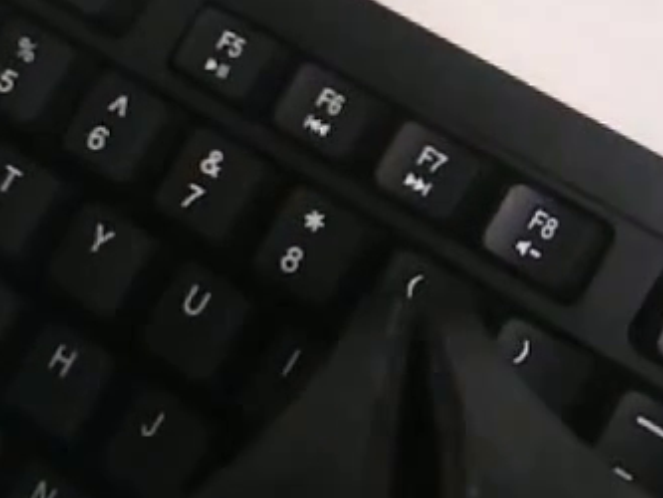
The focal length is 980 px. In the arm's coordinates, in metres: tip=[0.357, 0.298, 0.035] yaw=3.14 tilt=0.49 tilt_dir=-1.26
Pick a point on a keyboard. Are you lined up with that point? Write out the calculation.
Keyboard: pixel (98, 160)
Going straight down, the gripper lands at: (435, 389)
Offset right in the picture ≈ -0.055 m
Offset up in the picture ≈ 0.034 m
Picture right, in the arm's axes = (cos(yaw), sin(yaw)) = (cos(3.14), sin(3.14)) = (-1.000, 0.002)
Picture up, in the arm's axes = (-sin(yaw), cos(yaw)) = (-0.002, -1.000)
Move = offset right · picture right + offset up · picture up = -0.055 · (-1.000, 0.002) + 0.034 · (-0.002, -1.000) = (0.055, -0.034) m
Target = tip + move = (0.357, 0.298) + (0.055, -0.034) = (0.412, 0.264) m
Distance to move = √(0.055² + (-0.034)²) = 0.065 m
Lined up (within 0.02 m)? 0.065 ≥ 0.02, so no
